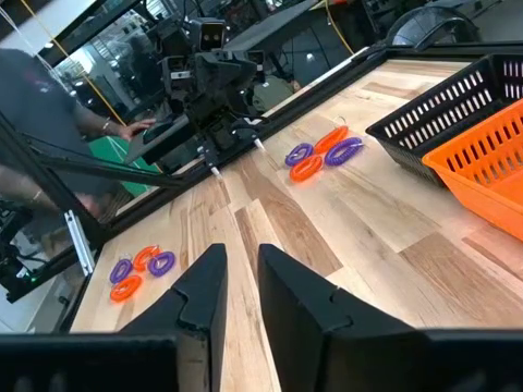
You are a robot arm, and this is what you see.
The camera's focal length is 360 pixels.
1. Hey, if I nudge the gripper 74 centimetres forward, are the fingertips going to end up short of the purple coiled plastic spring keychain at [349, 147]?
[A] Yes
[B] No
[B]
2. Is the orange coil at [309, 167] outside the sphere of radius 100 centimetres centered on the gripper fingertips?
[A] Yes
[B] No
[B]
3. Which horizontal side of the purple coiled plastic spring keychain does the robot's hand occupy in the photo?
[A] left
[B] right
[A]
